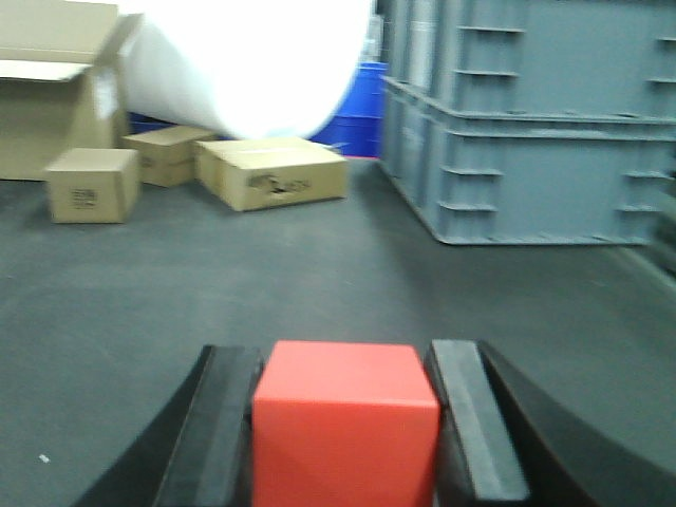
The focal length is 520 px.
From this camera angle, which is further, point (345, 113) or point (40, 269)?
point (345, 113)

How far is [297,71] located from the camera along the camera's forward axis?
1.335m

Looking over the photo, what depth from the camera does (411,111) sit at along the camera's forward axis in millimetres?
1017

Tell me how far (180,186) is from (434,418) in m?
1.112

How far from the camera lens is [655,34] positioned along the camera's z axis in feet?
2.655

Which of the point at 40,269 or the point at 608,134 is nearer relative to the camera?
the point at 40,269

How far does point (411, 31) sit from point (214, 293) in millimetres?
646

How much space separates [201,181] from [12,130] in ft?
1.232

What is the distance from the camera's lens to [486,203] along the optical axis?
0.901 meters

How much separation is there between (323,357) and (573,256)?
2.904 ft

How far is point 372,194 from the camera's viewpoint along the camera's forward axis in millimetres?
1151

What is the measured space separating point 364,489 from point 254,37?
1.238 metres

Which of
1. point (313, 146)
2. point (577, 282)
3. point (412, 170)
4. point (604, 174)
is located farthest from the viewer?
point (313, 146)

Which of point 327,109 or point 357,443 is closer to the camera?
point 357,443

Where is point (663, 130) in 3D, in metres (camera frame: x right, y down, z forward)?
(0.537, -0.175, 0.867)

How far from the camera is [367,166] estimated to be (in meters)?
1.359

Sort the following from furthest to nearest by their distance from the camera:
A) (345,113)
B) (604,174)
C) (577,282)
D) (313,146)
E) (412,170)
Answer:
(345,113) → (313,146) → (412,170) → (604,174) → (577,282)

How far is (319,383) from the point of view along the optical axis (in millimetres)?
98

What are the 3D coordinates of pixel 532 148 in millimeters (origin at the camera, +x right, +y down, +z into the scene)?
(323, -146, 869)

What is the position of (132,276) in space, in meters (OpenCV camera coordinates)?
(-0.298, 0.058, 0.762)

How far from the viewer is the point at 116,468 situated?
7.3 centimetres

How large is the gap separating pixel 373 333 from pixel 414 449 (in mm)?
577

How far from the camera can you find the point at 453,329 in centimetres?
68.2
